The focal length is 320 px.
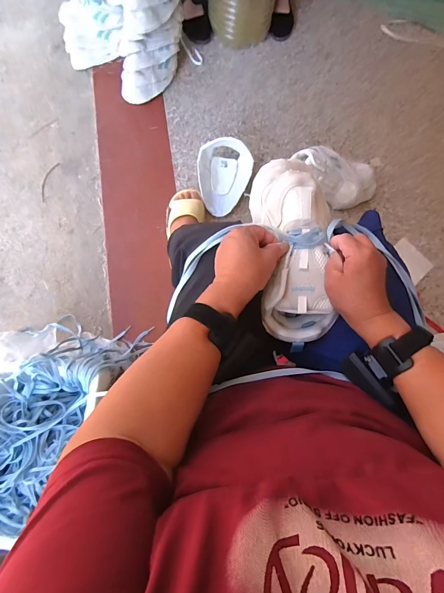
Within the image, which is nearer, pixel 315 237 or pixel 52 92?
pixel 315 237

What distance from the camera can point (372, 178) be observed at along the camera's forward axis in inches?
36.07

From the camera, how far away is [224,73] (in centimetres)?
103.0

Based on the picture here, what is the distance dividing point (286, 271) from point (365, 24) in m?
1.224

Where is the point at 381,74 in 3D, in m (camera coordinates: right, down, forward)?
(0.525, -0.730, 1.062)

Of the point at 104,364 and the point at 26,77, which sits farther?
the point at 26,77

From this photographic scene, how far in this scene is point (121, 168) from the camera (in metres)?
0.945

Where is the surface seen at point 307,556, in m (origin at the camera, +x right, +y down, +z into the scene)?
(0.048, 0.146, 0.181)

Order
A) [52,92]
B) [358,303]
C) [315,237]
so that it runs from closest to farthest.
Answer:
[358,303] → [315,237] → [52,92]

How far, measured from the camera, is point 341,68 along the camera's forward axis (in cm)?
106.9

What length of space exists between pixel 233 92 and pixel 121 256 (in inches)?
24.97

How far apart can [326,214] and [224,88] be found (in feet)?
2.590

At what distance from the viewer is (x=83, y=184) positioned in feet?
3.106

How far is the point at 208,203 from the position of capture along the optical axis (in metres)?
0.911

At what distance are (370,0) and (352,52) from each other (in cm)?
23.1

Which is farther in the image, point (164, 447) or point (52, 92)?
point (52, 92)

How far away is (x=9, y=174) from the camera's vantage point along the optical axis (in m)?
0.975

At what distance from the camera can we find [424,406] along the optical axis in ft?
1.017

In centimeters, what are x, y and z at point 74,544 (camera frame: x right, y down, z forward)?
(-8.3, 13.9, 18.0)

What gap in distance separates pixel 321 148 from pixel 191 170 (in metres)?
0.370

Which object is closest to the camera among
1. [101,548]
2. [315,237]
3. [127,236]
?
[101,548]

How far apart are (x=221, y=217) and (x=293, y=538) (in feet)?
2.706

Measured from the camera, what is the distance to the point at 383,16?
112.0cm
